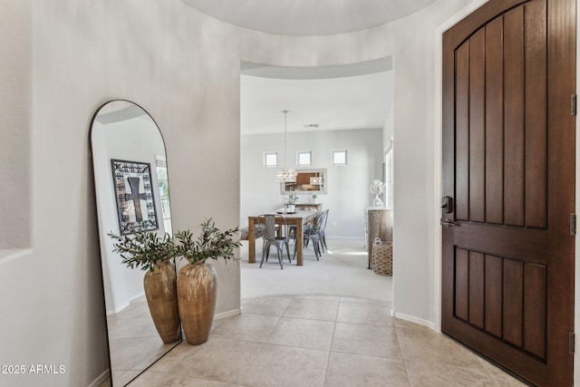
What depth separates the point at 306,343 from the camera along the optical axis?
233cm

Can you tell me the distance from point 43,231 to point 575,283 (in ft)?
8.69

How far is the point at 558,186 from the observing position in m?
1.67

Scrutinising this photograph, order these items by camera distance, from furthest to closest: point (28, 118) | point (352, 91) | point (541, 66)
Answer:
point (352, 91)
point (541, 66)
point (28, 118)

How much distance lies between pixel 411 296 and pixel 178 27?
117 inches

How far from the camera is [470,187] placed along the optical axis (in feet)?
7.18

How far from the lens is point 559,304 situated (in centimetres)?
166

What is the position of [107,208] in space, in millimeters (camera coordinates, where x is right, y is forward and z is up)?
(-1094, 1881, -87)

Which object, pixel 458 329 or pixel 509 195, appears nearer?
pixel 509 195

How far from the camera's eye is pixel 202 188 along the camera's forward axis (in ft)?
8.91

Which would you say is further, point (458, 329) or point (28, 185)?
point (458, 329)

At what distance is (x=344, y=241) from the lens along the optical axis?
7598mm

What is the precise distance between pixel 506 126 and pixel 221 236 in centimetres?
206

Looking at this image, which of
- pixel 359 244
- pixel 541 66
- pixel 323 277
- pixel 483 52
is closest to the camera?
pixel 541 66

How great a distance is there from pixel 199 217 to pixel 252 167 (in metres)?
6.13

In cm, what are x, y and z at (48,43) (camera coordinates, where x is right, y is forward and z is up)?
(-118, 154, 73)

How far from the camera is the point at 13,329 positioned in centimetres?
132

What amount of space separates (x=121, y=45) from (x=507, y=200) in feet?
8.59

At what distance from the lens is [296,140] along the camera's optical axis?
841 cm

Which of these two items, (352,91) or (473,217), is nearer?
(473,217)

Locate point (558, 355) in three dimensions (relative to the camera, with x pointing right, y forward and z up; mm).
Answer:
(1433, 1674, -865)

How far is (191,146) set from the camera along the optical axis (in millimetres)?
2637

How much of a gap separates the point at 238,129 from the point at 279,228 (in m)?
3.09
